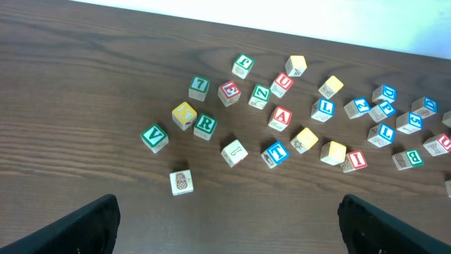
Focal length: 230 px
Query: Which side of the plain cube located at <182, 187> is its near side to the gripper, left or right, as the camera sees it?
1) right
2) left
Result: 1) right
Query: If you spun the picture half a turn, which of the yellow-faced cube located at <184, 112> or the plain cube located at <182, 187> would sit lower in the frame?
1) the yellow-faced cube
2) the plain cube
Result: 1) the yellow-faced cube
